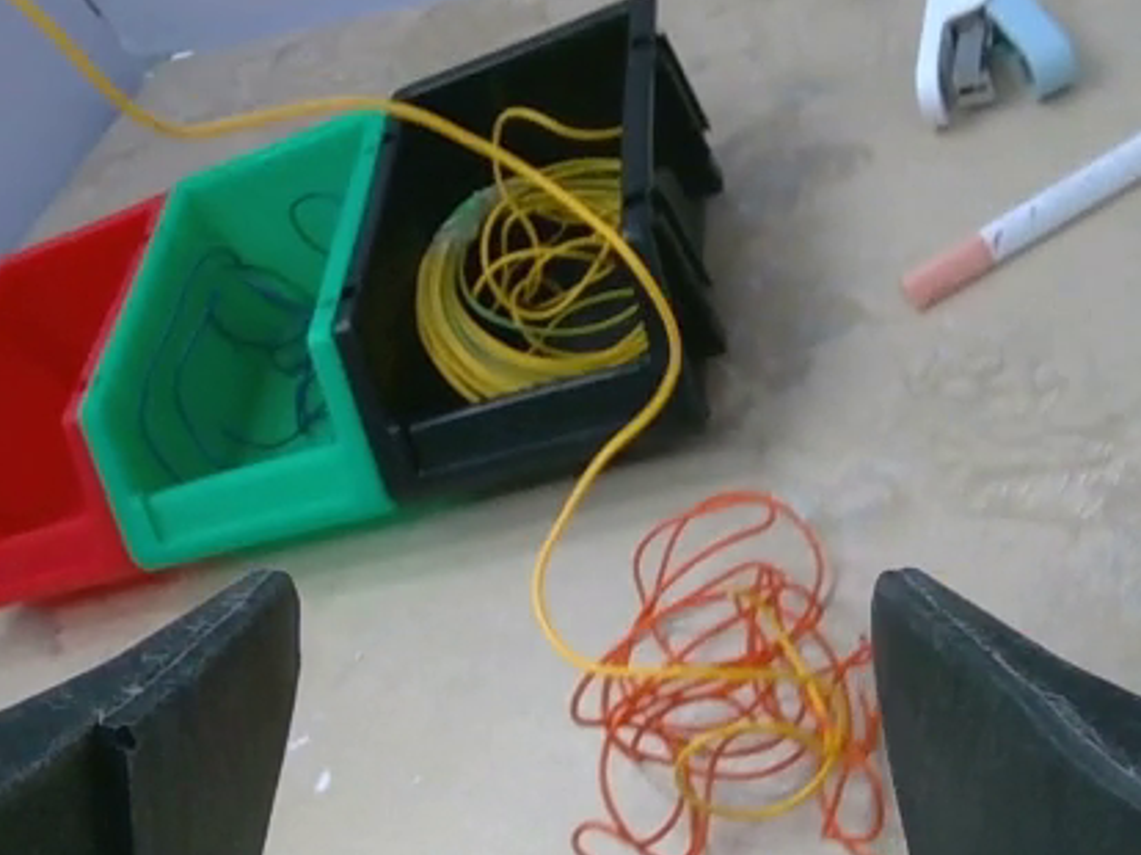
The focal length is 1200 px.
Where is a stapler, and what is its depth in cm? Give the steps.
Location: (990, 23)
Endpoints: (918, 58), (1054, 21)
Size in the image = sqrt((1054 - 918)^2 + (58 - 21)^2) = 141 px
Actual size ≈ 4.9 cm
Distance from the camera = focal length * actual size / size in the image = 1200 * 4.9 / 141 = 41.7 cm
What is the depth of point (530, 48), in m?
0.475
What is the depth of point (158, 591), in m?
0.506
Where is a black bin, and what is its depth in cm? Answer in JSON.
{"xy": [593, 73], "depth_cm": 48.1}
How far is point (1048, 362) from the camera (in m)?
0.376
